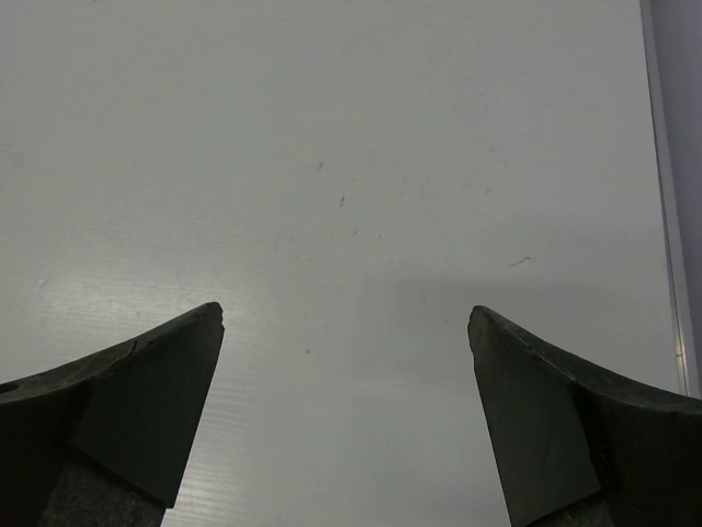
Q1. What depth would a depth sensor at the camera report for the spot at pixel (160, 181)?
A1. 35 centimetres

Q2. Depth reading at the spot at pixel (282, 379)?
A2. 31 centimetres

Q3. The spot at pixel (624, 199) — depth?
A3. 35 centimetres

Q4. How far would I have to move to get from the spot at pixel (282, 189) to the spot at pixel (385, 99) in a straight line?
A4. 12 centimetres

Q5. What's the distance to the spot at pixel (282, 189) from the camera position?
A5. 35 centimetres

